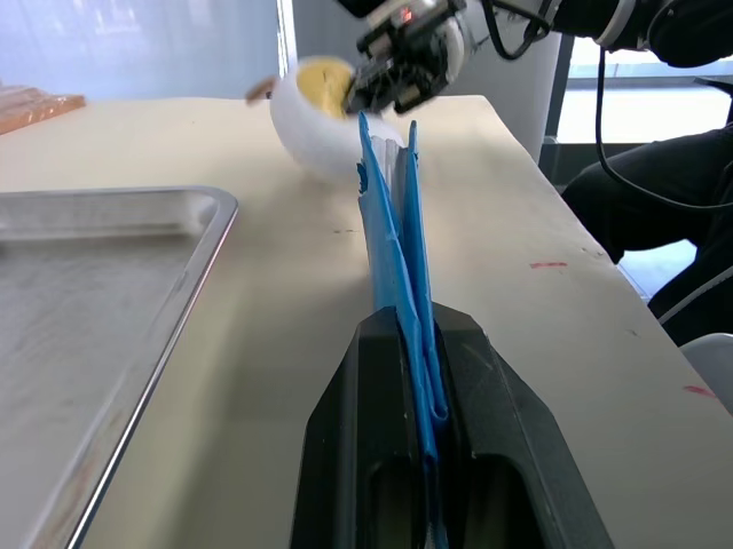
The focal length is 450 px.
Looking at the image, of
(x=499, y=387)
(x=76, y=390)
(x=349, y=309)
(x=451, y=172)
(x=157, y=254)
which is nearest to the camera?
(x=499, y=387)

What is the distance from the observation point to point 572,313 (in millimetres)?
199

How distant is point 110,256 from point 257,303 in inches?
4.23

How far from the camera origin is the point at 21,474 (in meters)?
0.136

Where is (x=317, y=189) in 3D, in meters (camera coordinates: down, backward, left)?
(-0.060, -0.318, 0.035)

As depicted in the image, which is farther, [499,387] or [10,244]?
[10,244]

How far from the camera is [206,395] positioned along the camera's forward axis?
0.533 ft

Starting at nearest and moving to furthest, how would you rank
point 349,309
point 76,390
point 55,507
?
point 55,507 → point 76,390 → point 349,309

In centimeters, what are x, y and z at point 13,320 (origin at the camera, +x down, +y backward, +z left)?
(2.2, -20.7, 16.5)

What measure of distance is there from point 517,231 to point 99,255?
24.2 cm

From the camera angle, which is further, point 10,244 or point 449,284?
point 10,244

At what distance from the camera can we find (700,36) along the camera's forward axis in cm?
29.4

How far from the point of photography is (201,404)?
0.521ft

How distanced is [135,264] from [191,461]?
0.142 metres

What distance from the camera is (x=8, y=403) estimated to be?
0.163m

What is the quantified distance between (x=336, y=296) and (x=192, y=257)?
0.073m

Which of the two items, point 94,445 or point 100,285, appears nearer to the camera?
point 94,445

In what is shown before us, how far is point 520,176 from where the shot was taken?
0.341m

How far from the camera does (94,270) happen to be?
24.1 centimetres

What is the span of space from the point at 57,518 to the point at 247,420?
5.7cm

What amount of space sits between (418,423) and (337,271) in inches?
6.73

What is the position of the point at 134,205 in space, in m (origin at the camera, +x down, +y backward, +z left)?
(-0.043, -0.281, 0.146)

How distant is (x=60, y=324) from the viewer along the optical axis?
202 mm
